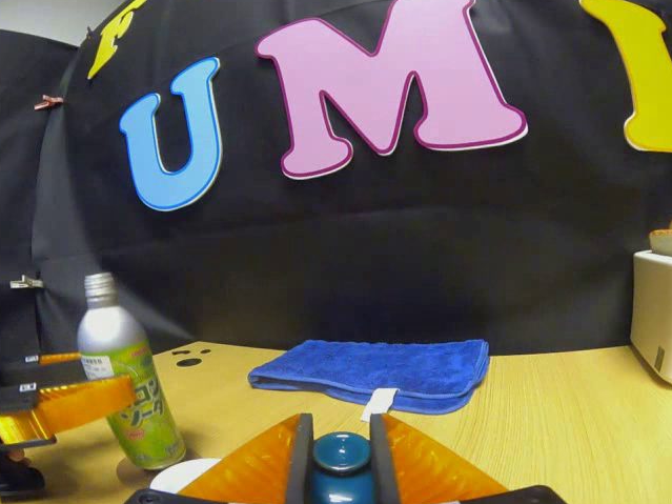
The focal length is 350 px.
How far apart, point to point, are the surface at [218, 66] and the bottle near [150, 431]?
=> 64.2 centimetres
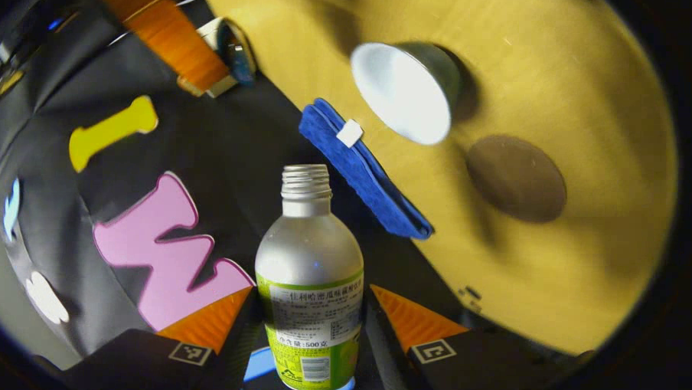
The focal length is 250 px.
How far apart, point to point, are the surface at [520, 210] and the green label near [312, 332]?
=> 23.7 centimetres
